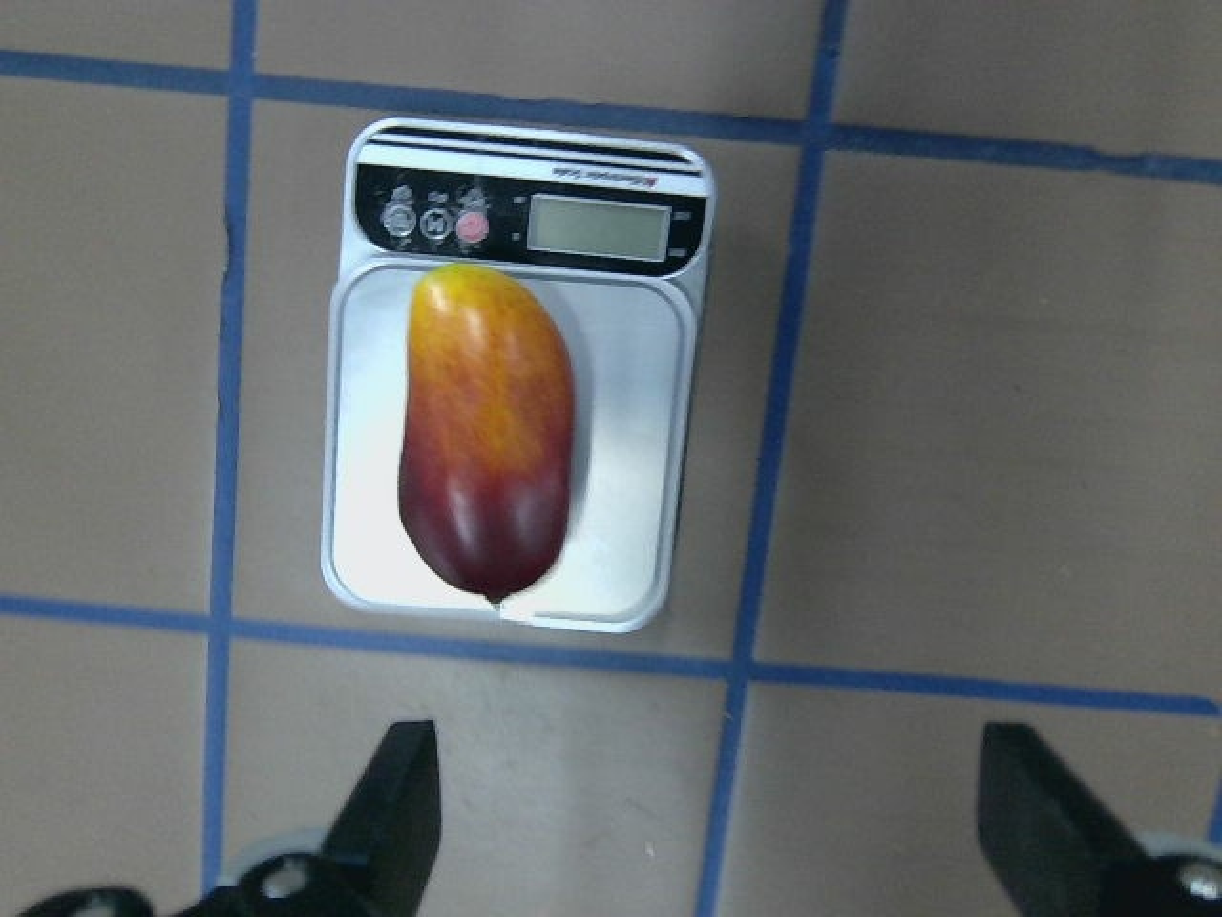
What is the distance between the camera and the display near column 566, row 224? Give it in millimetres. 353 millimetres.
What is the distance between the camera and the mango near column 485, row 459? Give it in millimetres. 303 millimetres.
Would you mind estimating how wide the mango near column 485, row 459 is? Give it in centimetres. 5.9 centimetres.
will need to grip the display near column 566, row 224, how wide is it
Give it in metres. 0.021 metres.
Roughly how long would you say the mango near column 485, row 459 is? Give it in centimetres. 11.3 centimetres.
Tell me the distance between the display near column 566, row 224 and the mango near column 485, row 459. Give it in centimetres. 10.8 centimetres.
